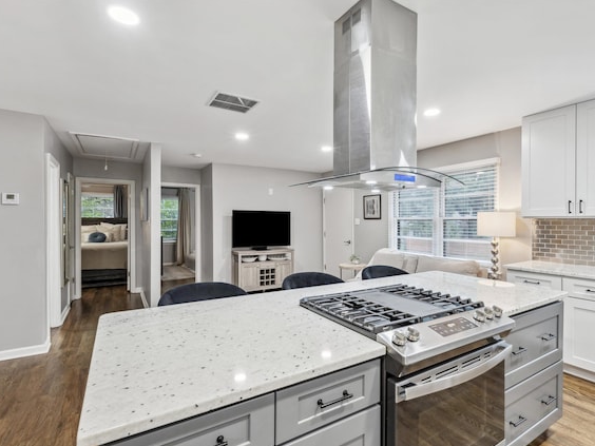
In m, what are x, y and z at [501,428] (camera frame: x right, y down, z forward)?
(0.99, 0.99, 1.52)

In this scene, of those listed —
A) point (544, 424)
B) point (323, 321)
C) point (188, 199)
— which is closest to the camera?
point (323, 321)

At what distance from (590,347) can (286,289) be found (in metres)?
2.59

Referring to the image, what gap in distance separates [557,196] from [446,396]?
8.95 ft

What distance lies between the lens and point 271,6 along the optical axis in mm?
1685

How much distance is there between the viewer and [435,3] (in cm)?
163

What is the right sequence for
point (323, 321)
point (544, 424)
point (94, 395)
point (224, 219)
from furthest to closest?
1. point (224, 219)
2. point (544, 424)
3. point (323, 321)
4. point (94, 395)

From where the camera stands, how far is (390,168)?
1541 millimetres

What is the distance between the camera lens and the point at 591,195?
2.76 meters

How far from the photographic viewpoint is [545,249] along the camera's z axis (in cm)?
335

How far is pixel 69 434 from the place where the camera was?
2.10m

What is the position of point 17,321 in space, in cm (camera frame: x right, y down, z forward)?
(-277, 97, 327)

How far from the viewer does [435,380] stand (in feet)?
3.94

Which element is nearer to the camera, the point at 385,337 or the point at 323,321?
the point at 385,337

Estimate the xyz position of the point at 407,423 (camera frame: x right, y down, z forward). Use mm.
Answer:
(400, 724, 1145)

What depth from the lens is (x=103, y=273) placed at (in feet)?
22.8

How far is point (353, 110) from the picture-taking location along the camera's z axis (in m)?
1.68

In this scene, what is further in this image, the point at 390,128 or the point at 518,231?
the point at 518,231

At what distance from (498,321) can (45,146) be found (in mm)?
4323

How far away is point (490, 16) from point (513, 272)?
236 cm

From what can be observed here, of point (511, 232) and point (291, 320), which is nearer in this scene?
point (291, 320)

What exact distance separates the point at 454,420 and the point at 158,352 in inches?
47.2

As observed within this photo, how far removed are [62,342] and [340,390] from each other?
12.8ft
